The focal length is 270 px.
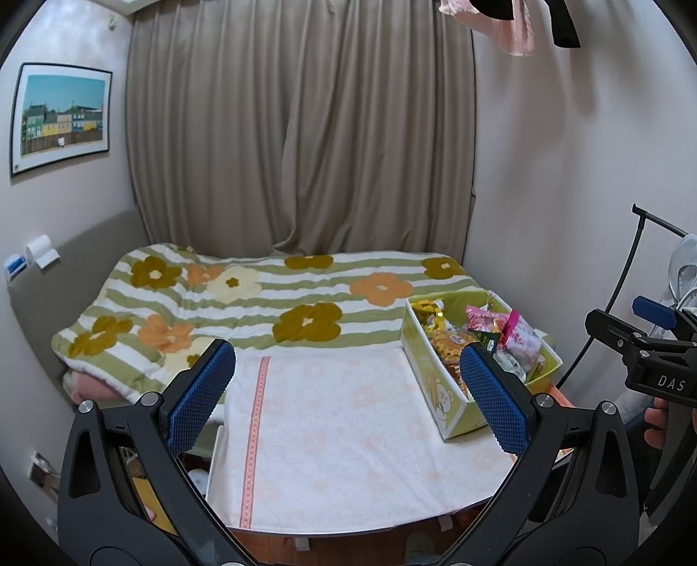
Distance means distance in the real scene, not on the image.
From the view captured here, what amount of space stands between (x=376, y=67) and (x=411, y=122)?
0.397 meters

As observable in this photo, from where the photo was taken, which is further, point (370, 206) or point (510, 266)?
point (370, 206)

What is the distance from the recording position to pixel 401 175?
1528 millimetres

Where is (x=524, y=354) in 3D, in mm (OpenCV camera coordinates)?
(338, 168, 419)

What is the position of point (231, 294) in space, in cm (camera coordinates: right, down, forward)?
(-55.1, 12.8, 117.0)

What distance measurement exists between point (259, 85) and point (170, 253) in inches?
43.64

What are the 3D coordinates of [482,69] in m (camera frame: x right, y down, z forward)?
(0.801, -1.200, 1.145)

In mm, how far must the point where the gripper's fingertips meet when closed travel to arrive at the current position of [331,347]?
812

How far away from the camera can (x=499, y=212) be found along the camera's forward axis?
1.270 metres

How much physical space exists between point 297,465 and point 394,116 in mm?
1606

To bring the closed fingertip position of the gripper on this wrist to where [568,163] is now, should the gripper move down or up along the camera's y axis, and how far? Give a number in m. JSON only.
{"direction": "up", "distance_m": 0.445}

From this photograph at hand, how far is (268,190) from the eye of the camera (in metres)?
1.526

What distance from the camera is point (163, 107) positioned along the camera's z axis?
3.723ft

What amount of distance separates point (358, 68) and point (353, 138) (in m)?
0.439

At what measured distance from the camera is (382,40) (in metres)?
1.125

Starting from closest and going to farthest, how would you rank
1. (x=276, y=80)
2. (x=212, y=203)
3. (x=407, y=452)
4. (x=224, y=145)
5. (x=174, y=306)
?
(x=407, y=452) < (x=174, y=306) < (x=276, y=80) < (x=224, y=145) < (x=212, y=203)

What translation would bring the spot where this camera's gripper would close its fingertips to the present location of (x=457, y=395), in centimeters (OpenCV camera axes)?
(16.6, 16.3, 22.7)

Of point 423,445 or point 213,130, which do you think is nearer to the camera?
point 423,445

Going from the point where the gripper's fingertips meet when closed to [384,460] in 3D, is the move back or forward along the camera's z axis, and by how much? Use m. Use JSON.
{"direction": "forward", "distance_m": 0.238}

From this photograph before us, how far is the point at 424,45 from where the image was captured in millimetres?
1166

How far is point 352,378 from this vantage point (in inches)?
21.72

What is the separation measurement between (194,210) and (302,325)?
3.801 feet

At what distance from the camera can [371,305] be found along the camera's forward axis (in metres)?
1.145

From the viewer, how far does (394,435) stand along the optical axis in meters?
0.416

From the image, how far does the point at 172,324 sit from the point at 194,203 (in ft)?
2.962

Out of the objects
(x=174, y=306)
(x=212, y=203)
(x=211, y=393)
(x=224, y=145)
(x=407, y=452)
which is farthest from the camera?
(x=212, y=203)
